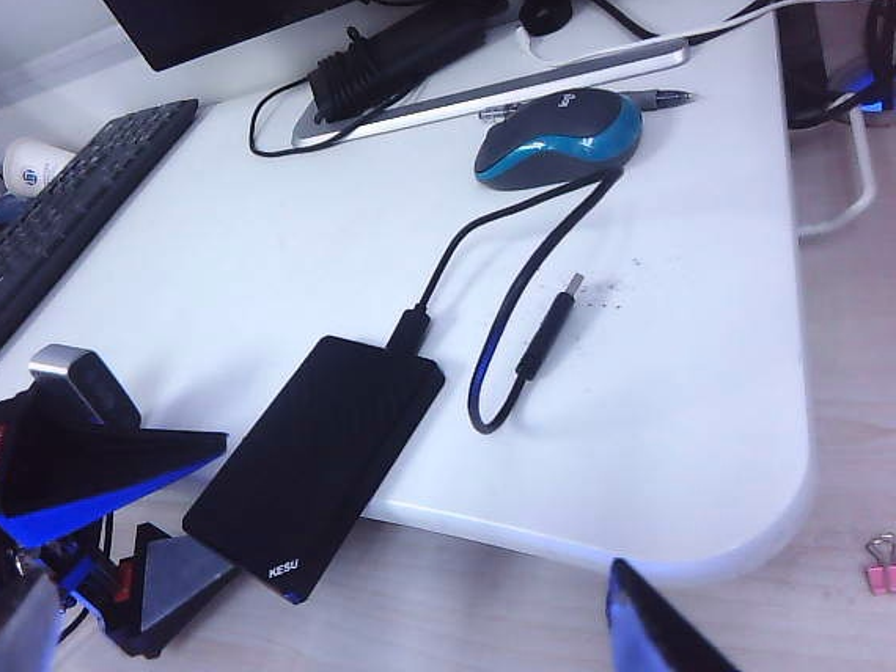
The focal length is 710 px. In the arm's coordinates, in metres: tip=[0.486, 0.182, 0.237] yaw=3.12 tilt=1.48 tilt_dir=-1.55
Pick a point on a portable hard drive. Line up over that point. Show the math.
Portable hard drive: at (316, 468)
Where the gripper would land: below the picture
Offset right in the picture ≈ -0.099 m
Offset up in the picture ≈ 0.150 m
Picture right, in the arm's axes = (cos(yaw), sin(yaw)) = (cos(3.12), sin(3.12)) = (-1.000, 0.022)
Picture up, in the arm's axes = (-sin(yaw), cos(yaw)) = (-0.022, -1.000)
Move = offset right · picture right + offset up · picture up = -0.099 · (-1.000, 0.022) + 0.150 · (-0.022, -1.000) = (0.096, -0.152) m
New position = tip + move = (0.486, 0.182) + (0.096, -0.152) = (0.582, 0.030) m
Distance to move = √(0.096² + (-0.152)²) = 0.180 m
Lined up before moving (within 0.02 m)? 0.180 ≥ 0.02, so no
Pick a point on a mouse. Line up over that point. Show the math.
Mouse: at (558, 138)
Where the gripper would land: below the picture
Offset right in the picture ≈ 0.044 m
Offset up in the picture ≈ 0.302 m
Picture right, in the arm's axes = (cos(yaw), sin(yaw)) = (cos(3.12), sin(3.12)) = (-1.000, 0.022)
Picture up, in the arm's axes = (-sin(yaw), cos(yaw)) = (-0.022, -1.000)
Move = offset right · picture right + offset up · picture up = 0.044 · (-1.000, 0.022) + 0.302 · (-0.022, -1.000) = (-0.051, -0.301) m
New position = tip + move = (0.486, 0.182) + (-0.051, -0.301) = (0.435, -0.119) m
Distance to move = √((-0.051)² + (-0.301)²) = 0.305 m
Lined up before moving (within 0.02 m)? 0.305 ≥ 0.02, so no
